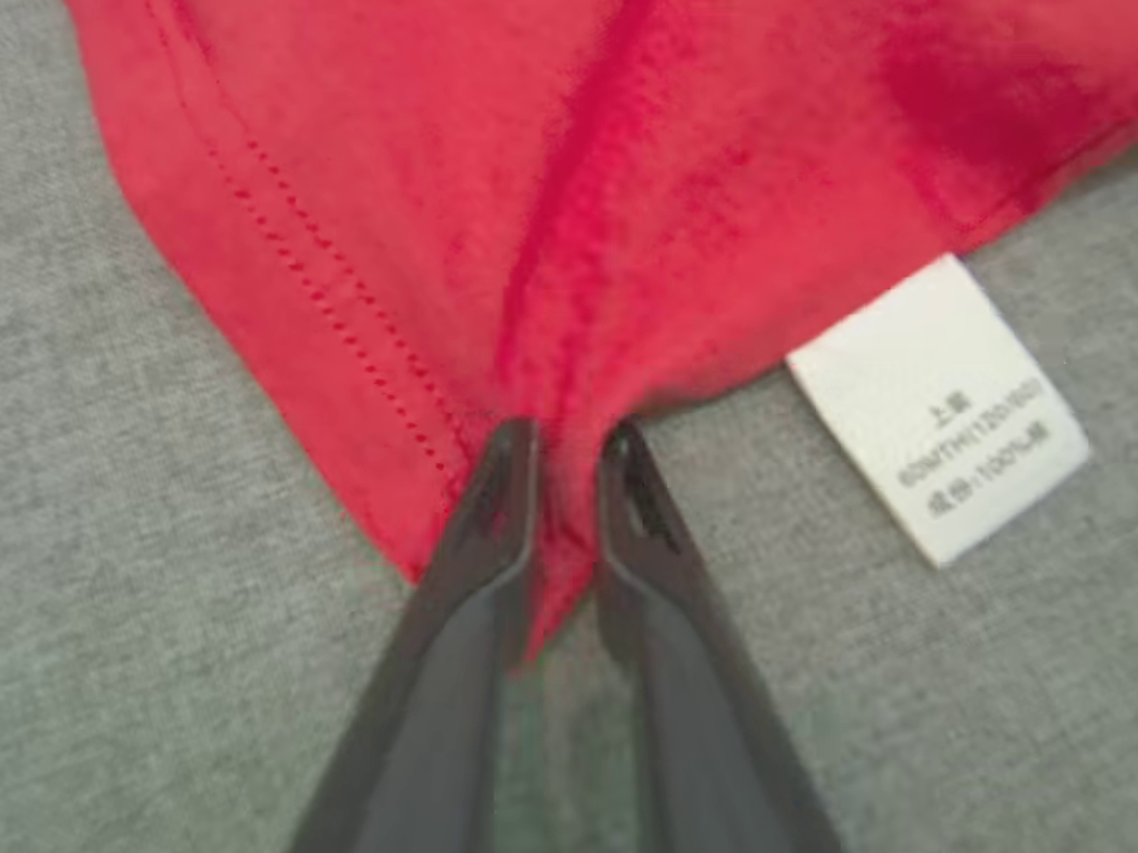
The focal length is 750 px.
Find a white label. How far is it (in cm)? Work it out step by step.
Location: (946, 412)
Edge pixels: (866, 307), (1019, 513)
Apparent size = √((1019 - 866)² + (513 - 307)²) = 257 px
Actual size ≈ 3.2 cm
Distance = focal length · actual size / apparent size = 750 · 3.2 / 257 = 9.3 cm
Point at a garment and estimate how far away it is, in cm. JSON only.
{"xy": [553, 126], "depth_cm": 10.6}
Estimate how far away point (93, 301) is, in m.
0.101
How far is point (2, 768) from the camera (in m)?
0.084
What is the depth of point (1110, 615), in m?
0.091
